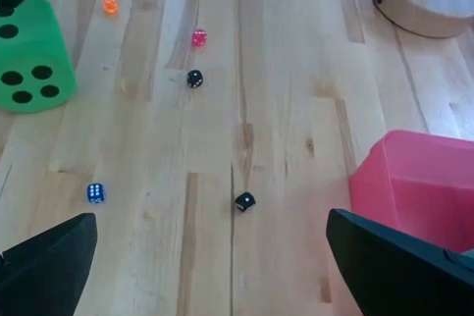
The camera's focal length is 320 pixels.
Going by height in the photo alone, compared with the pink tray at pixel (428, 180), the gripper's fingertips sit lower.
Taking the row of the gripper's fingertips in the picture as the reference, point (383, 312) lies below it.
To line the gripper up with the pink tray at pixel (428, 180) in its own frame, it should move 23.2 cm right and 6.2 cm down.
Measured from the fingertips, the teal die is 24.5 cm away.
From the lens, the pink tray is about 32.3 cm away.
